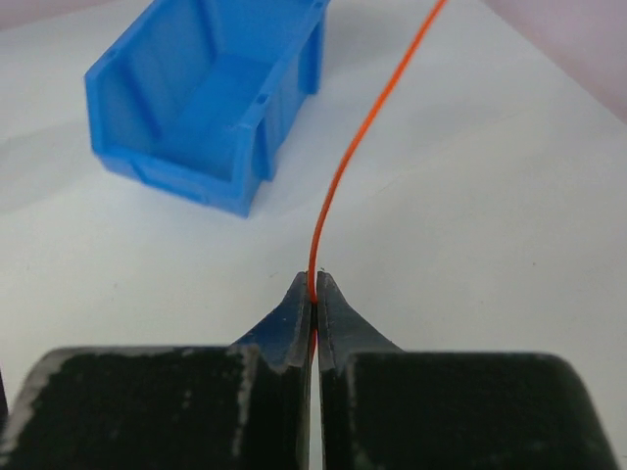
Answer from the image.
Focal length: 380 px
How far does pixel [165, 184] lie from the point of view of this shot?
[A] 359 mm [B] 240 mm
[A]
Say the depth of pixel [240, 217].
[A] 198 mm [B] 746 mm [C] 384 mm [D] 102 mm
[C]
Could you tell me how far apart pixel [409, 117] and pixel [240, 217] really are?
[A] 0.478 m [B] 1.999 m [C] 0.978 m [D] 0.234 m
[D]
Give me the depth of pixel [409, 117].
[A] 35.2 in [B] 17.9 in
[B]
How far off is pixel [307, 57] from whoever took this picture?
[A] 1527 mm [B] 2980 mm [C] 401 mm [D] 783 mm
[C]
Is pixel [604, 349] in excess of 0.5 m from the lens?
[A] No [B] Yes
[A]
